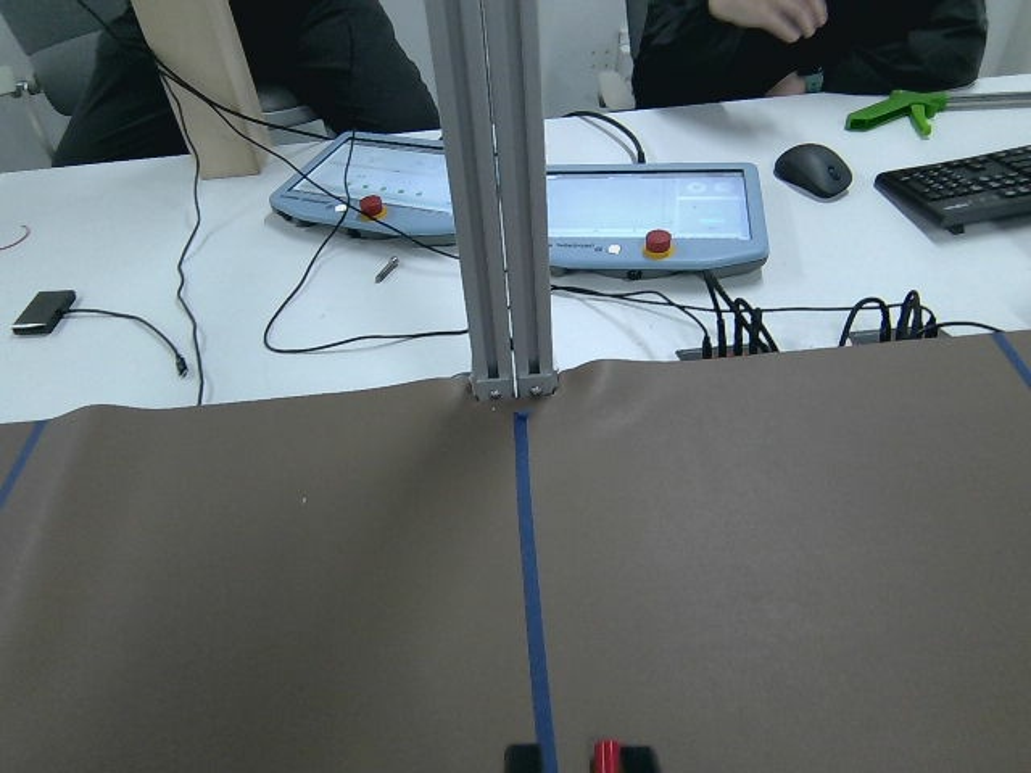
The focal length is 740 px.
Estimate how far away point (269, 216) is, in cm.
104.2
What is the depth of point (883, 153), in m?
1.035
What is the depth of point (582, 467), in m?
0.547
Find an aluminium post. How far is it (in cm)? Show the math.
Position in the image: (501, 211)
Opposite edges: (452, 201), (545, 194)
Size in pixels = √((545 - 452)² + (201 - 194)²) = 93 px
Physical size ≈ 6.0 cm
Depth = focal length × physical size / size in pixels = 740 × 6.0 / 93 = 47.7 cm
